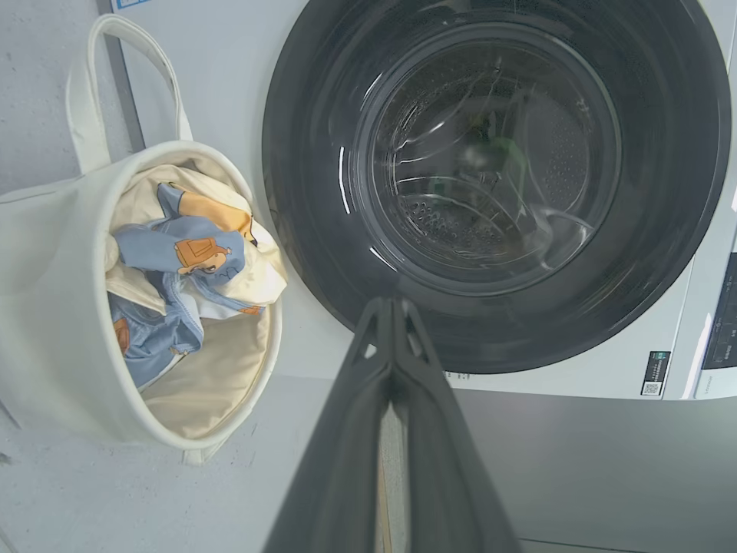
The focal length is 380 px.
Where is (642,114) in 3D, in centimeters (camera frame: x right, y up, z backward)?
(27.9, 16.6, -35.5)

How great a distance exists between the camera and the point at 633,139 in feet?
1.207

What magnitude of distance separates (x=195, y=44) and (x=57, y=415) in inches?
16.42

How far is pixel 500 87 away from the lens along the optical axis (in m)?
0.414

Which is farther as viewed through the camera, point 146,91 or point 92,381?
point 146,91

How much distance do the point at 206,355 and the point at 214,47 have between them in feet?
1.240

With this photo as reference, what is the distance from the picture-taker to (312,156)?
436 mm

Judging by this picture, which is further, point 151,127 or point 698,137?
point 151,127

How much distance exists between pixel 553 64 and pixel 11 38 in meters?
0.587

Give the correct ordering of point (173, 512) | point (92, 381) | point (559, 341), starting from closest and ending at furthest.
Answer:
point (92, 381), point (559, 341), point (173, 512)

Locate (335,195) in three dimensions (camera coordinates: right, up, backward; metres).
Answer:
(-0.038, 0.096, -0.460)

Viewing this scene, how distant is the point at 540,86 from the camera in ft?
1.292

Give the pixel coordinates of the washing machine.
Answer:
(220, 69)

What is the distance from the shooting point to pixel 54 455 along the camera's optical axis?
0.476 meters

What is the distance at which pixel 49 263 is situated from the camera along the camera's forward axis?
0.291m

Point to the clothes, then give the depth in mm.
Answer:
(180, 260), 331 mm

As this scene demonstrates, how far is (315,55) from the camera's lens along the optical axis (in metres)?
0.389

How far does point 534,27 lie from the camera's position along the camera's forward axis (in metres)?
0.363

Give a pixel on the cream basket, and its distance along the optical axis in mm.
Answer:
(12, 307), 318 mm

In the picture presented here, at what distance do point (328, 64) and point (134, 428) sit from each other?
38.2 centimetres
